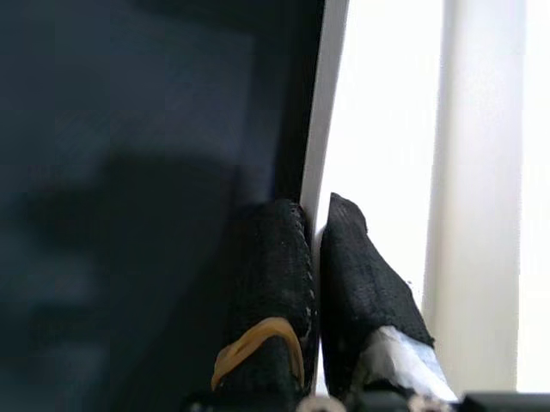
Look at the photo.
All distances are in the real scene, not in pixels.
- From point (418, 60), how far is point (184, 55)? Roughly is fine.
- 89 millimeters
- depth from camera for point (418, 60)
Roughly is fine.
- 133 millimeters
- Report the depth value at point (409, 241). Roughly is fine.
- 126 millimeters
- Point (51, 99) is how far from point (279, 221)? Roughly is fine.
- 95 millimeters
